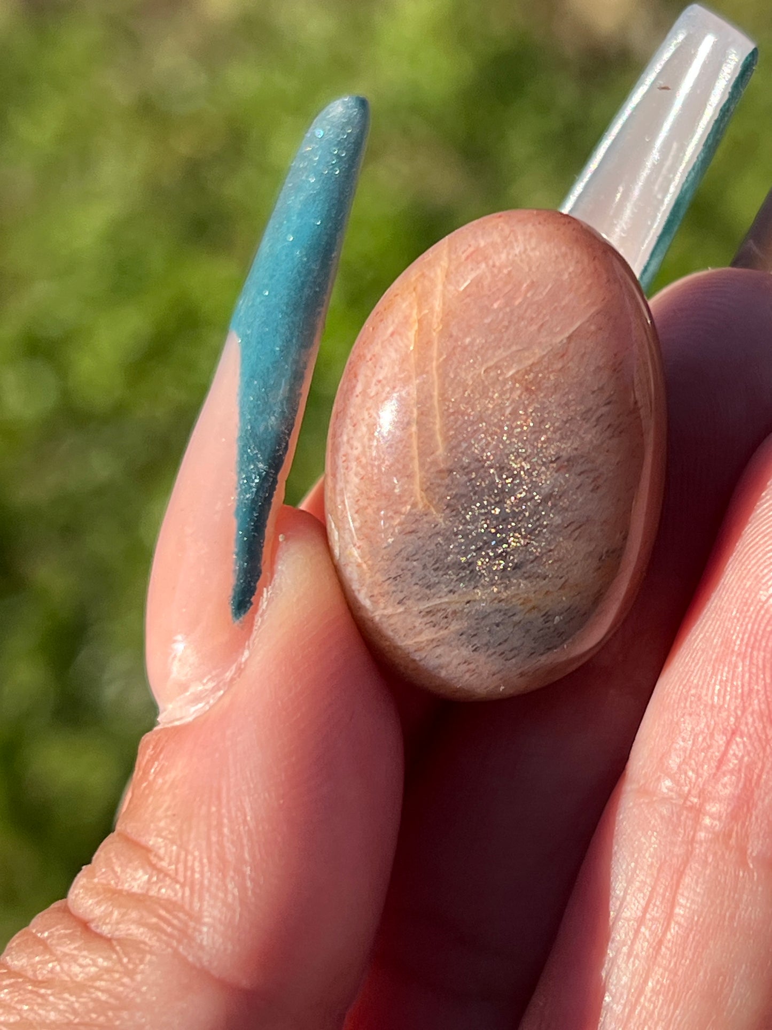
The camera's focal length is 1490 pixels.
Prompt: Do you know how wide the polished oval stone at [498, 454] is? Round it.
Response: 2 centimeters.

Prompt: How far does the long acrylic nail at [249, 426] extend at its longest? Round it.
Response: 4 centimeters.

